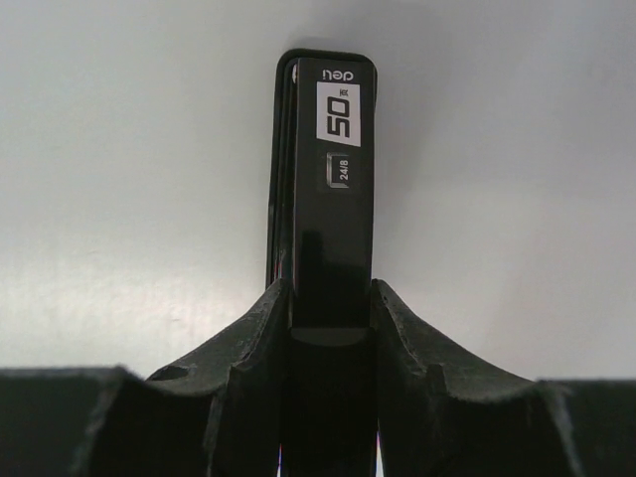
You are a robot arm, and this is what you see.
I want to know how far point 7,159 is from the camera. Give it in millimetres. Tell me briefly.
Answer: The depth is 165 mm.
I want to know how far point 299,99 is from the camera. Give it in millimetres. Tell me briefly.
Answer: The depth is 127 mm.
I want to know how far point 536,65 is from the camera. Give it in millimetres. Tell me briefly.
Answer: The depth is 163 mm.
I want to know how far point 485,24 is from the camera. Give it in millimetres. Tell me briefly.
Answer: The depth is 157 mm.
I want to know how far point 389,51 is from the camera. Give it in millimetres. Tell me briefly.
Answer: The depth is 158 mm.
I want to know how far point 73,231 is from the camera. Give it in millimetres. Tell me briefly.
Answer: The depth is 177 mm.
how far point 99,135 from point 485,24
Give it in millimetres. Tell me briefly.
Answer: I'd say 151 mm.
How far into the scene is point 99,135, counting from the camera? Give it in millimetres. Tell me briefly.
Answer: Its depth is about 164 mm.
